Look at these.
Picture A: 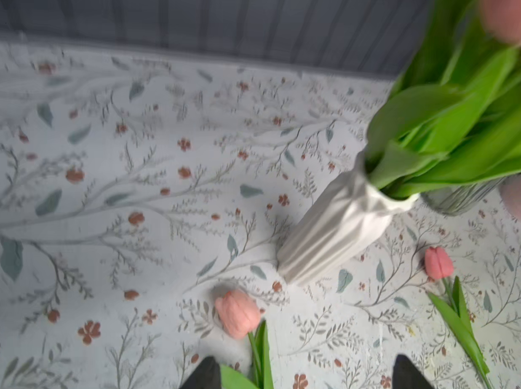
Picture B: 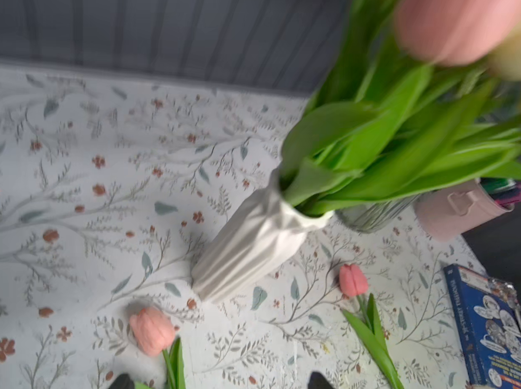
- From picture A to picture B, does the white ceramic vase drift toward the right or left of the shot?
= left
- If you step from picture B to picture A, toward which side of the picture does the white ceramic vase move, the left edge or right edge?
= right edge
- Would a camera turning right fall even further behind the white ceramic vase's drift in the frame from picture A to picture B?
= yes
